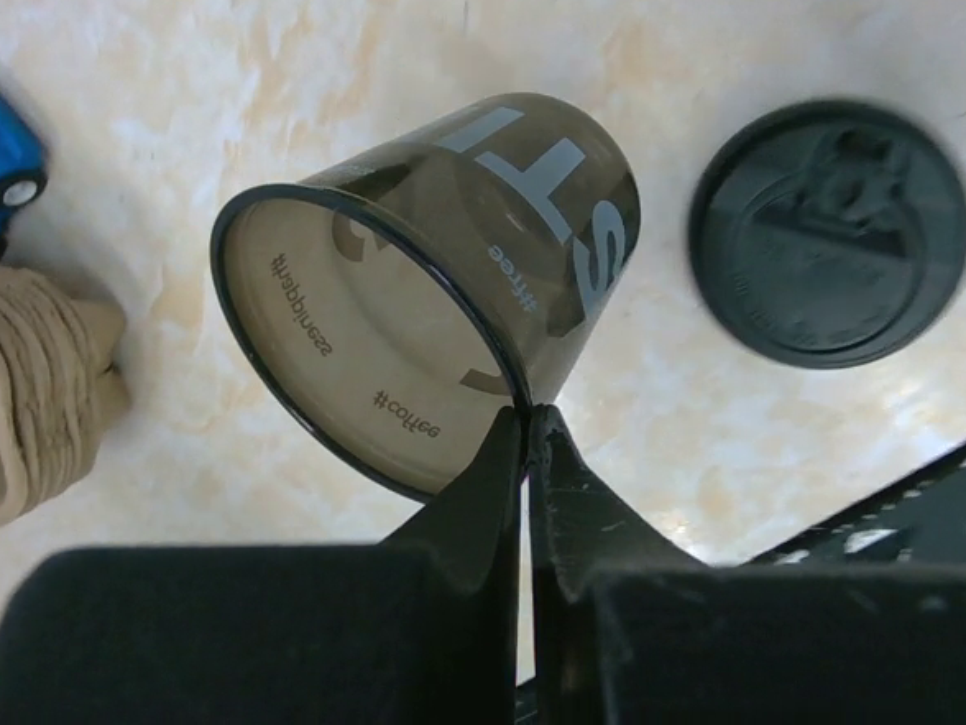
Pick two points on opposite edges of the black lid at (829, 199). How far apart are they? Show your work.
Actual size: about 8.6 cm
Endpoints: (829, 101), (829, 367)
Size in the image = 367 - 101 = 266 px
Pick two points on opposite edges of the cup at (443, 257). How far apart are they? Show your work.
Actual size: about 10.8 cm
Endpoints: (274, 394), (601, 130)
Size in the image = sqrt((601 - 274)^2 + (394 - 130)^2) = 420 px
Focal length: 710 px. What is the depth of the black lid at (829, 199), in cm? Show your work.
Depth = focal length * actual size / size in the image = 710 * 8.6 / 266 = 23.0 cm
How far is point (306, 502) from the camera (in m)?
0.344
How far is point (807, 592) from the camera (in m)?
0.032
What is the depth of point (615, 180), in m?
0.183
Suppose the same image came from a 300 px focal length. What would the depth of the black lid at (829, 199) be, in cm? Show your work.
Depth = focal length * actual size / size in the image = 300 * 8.6 / 266 = 9.7 cm
